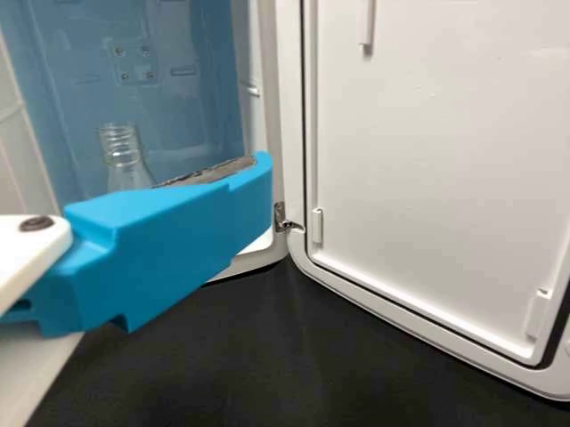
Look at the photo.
- Is the flask at (122, 160) less than 70 centimetres out from the lens?
- yes
- Point (134, 410) is how far from the camera? Round it.
- roughly 28 centimetres
- which is deeper point (82, 28) or point (346, 196)
- point (82, 28)
- Tell me the depth offset from point (551, 172) to point (295, 390). Round it.
- roughly 7 centimetres
- What's the spatial distance between the flask at (122, 160) and point (295, 390)? Round it.
- roughly 24 centimetres
- what is distance of point (460, 403) to the camera
Round it.
- roughly 27 centimetres
